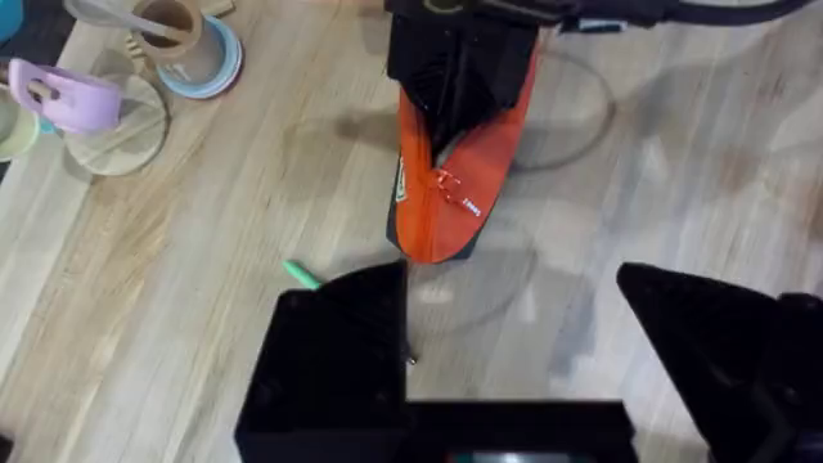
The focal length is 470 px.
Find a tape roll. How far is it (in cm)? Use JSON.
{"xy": [194, 53], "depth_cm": 39.7}
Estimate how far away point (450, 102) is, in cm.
32.9
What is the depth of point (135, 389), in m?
0.42
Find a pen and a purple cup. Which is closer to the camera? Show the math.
Pen: at (302, 273), depth ~ 41.4 cm
Purple cup: at (64, 95), depth ~ 33.4 cm
Depths: 33.4 < 41.4
Closer to the camera: purple cup
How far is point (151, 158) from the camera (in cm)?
44.3
